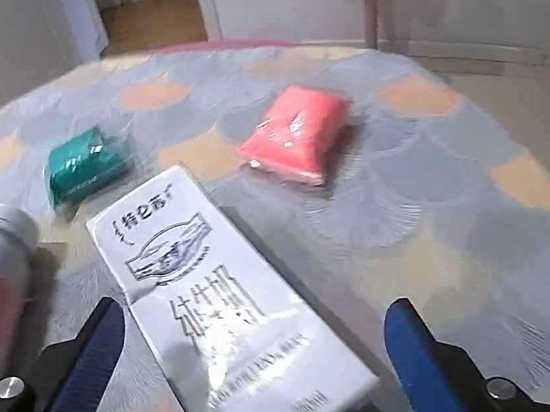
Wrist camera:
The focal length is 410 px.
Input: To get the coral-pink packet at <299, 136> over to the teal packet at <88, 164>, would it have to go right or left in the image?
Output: left
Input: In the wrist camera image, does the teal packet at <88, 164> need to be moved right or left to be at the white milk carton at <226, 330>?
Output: right
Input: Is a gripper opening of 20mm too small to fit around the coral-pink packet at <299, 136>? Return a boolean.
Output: true
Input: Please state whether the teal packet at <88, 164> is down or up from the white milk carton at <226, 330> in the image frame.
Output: up
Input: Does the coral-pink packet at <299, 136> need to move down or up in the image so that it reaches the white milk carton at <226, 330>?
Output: down
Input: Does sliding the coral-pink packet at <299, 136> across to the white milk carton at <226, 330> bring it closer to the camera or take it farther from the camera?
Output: closer
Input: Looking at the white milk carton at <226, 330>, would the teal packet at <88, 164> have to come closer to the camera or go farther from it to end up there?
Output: closer
